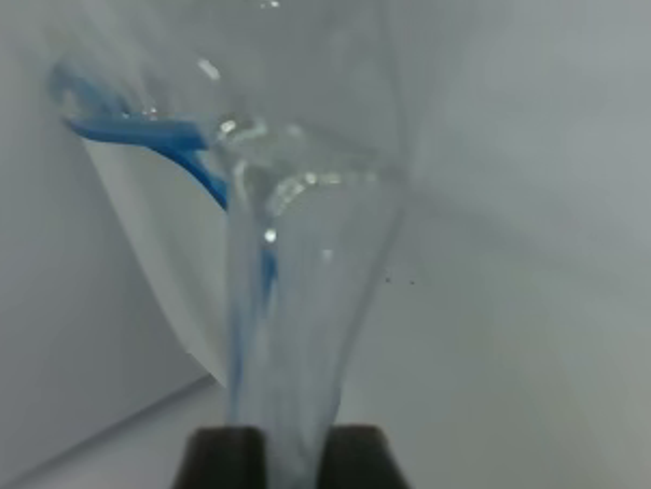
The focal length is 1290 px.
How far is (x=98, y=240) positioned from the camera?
0.780 m

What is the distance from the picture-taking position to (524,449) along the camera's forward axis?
35.1 cm

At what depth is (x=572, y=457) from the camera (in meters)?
0.324

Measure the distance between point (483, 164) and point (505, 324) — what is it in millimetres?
51

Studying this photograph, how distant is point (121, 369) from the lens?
0.828 meters

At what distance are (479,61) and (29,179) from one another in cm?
51.8

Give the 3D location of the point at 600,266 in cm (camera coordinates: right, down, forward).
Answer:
(5.4, 0.4, 26.0)

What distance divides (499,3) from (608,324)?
7.0 centimetres

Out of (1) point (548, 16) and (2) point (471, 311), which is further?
(2) point (471, 311)

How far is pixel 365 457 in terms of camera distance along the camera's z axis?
109 mm

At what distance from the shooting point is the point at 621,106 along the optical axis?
223mm

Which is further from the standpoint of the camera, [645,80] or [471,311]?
[471,311]

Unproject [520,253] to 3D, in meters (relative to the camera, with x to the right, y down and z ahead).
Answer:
(0.043, 0.002, 0.294)

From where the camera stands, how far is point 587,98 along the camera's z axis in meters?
0.233

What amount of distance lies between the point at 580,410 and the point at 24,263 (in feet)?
1.696

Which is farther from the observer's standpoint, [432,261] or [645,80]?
[432,261]

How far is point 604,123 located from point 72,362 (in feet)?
2.030

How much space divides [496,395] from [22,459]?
534mm

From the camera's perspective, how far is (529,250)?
0.288 metres

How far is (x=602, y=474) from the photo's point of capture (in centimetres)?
31.2

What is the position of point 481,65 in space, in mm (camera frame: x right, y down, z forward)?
(32, -37, 266)
